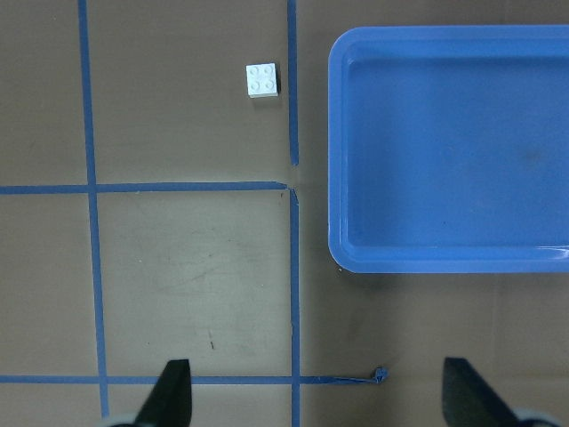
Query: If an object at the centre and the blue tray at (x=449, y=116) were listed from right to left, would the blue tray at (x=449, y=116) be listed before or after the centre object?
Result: Before.
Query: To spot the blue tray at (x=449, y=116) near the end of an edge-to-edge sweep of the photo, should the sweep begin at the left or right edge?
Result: Left.
